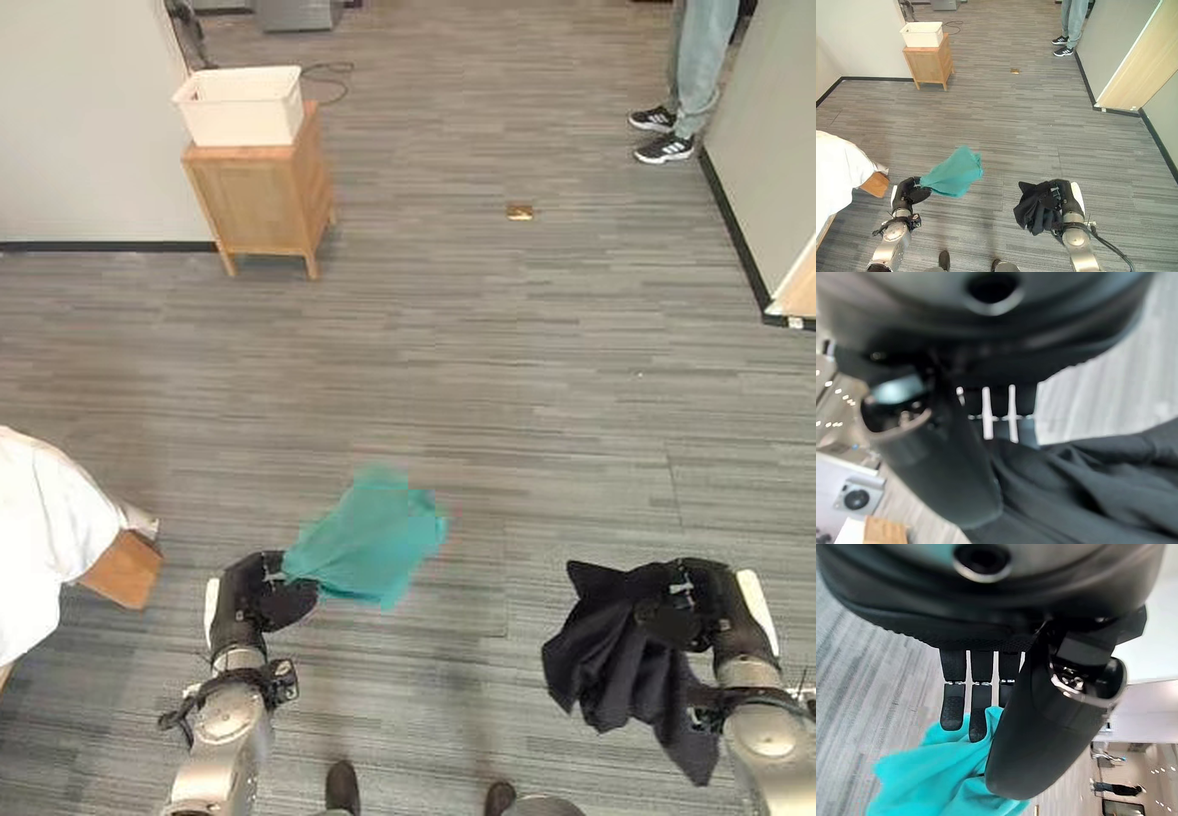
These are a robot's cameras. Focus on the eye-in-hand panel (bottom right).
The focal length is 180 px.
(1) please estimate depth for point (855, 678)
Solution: 24.7 in
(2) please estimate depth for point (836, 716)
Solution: 22.9 in
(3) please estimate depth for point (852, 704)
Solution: 24.3 in
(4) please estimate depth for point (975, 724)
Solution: 5.6 in
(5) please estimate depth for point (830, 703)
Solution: 22.5 in
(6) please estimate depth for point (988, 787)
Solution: 3.7 in
